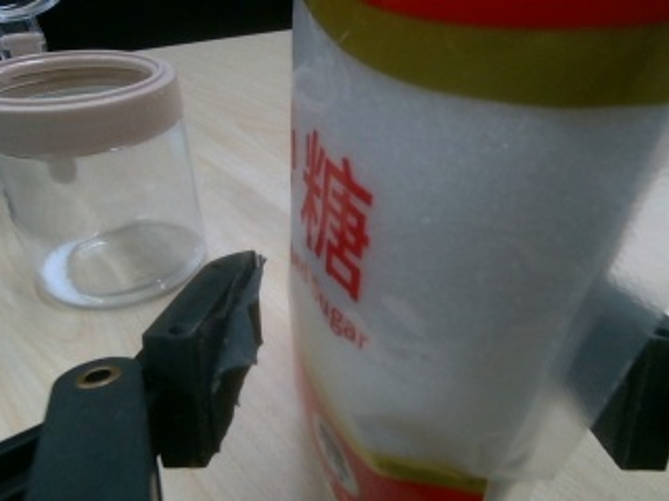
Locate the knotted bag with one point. I'd need a view that shows the knotted bag, and this one doesn't.
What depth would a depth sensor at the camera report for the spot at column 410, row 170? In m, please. approx. 0.059 m
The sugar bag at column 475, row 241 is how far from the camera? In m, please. approx. 0.058 m
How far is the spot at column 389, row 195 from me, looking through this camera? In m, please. approx. 0.062 m
